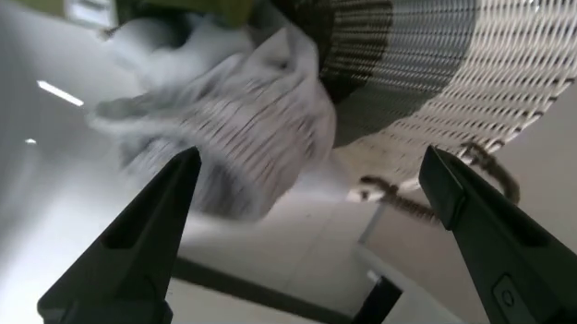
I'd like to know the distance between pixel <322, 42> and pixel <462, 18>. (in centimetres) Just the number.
27.0

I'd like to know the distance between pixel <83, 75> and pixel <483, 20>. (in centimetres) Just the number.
63.8

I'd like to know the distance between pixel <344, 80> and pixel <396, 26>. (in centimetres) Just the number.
13.2

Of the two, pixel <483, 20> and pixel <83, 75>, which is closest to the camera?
pixel <483, 20>

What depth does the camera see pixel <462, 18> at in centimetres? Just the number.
44.6

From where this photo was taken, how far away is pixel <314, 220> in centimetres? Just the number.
84.5

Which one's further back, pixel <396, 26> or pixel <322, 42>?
pixel <322, 42>

